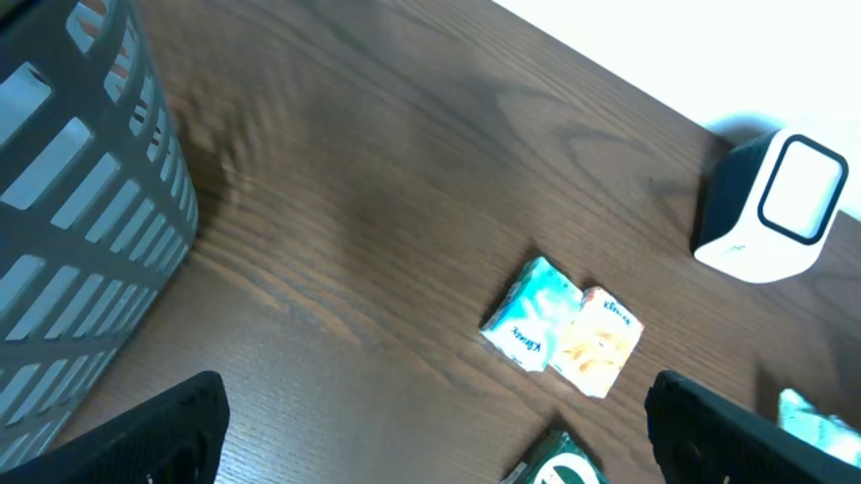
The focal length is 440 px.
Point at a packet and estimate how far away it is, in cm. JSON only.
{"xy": [540, 308], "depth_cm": 33.3}
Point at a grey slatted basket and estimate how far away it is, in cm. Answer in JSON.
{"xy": [97, 190], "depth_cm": 18.4}
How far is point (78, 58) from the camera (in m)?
0.14
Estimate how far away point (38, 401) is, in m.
0.22
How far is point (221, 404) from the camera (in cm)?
9.6
